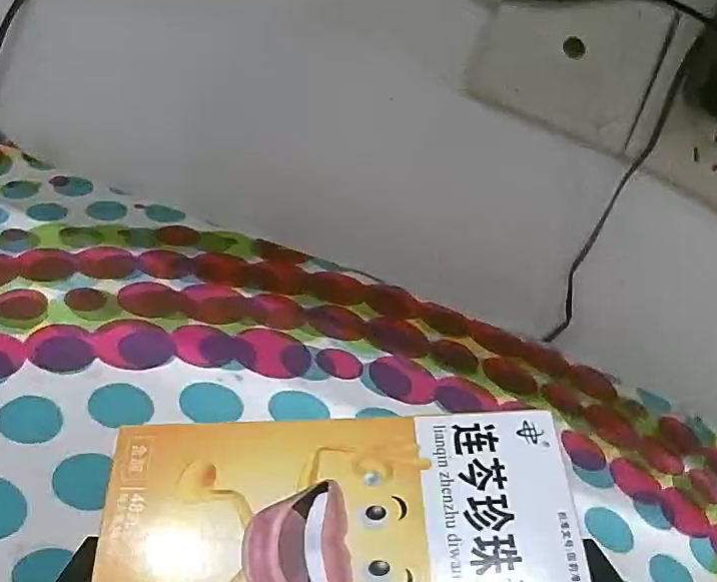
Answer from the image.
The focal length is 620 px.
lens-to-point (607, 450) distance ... 0.272 m.
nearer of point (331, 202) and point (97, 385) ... Point (97, 385).
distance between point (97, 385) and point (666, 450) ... 0.274 m.
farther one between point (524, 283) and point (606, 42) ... Point (524, 283).
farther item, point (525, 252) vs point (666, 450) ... Point (525, 252).
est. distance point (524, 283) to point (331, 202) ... 0.117 m.
